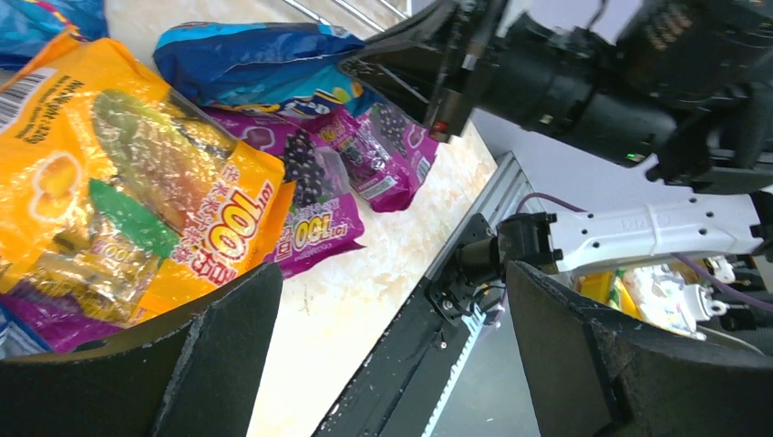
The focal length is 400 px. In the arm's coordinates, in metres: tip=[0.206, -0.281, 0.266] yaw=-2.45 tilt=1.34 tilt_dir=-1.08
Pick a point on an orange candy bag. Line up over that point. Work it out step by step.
Orange candy bag: at (146, 202)
Going straight down, the gripper lands at: (191, 330)
Offset right in the picture ~ -0.068 m
Offset up in the picture ~ 0.055 m
Picture right, in the arm's axes = (cos(yaw), sin(yaw)) = (cos(-2.45), sin(-2.45)) = (-0.770, -0.638)
Picture up, in the arm's axes = (-sin(yaw), cos(yaw)) = (0.638, -0.770)
Move = offset right * picture right + offset up * picture up = -0.068 * (-0.770, -0.638) + 0.055 * (0.638, -0.770) = (0.087, 0.001) m
Target = tip + move = (0.206, -0.281) + (0.087, 0.001) = (0.293, -0.280) m
Distance to move = sqrt(0.087**2 + 0.001**2) = 0.087 m
Lined up to begin with (within 0.02 m)? 0.087 >= 0.02, so no
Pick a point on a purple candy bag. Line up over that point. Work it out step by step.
Purple candy bag: at (323, 225)
Going straight down, the gripper lands at: (191, 330)
Offset right in the picture ~ 0.080 m
Offset up in the picture ~ 0.097 m
Picture right, in the arm's axes = (cos(yaw), sin(yaw)) = (cos(-2.45), sin(-2.45)) = (-0.770, -0.638)
Picture up, in the arm's axes = (-sin(yaw), cos(yaw)) = (0.638, -0.770)
Move = offset right * picture right + offset up * picture up = 0.080 * (-0.770, -0.638) + 0.097 * (0.638, -0.770) = (0.000, -0.126) m
Target = tip + move = (0.206, -0.281) + (0.000, -0.126) = (0.206, -0.407) m
Distance to move = sqrt(0.000**2 + (-0.126)**2) = 0.126 m
Lined up to begin with (within 0.02 m)? 0.126 >= 0.02, so no
